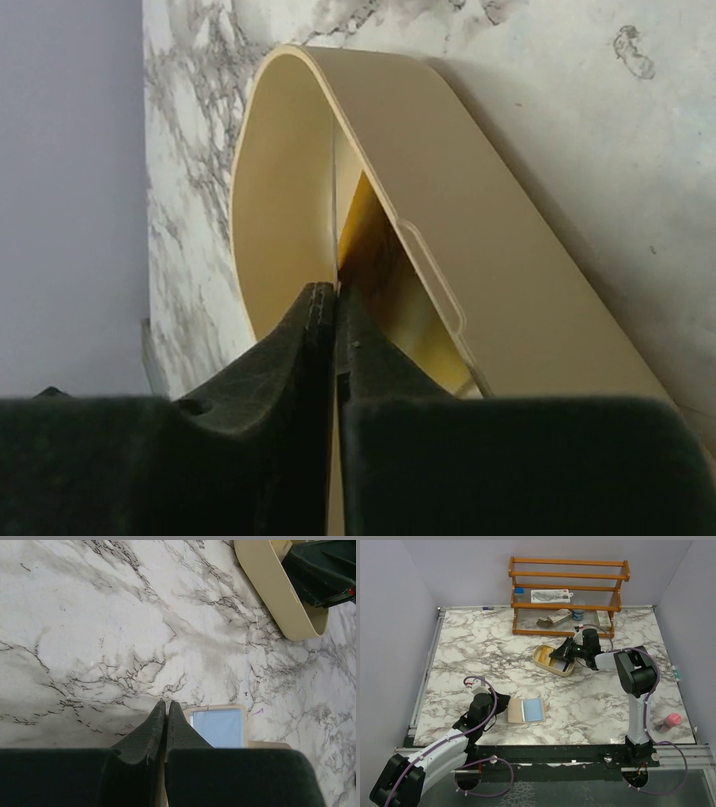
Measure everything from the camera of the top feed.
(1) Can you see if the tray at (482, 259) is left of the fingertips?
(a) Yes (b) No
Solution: b
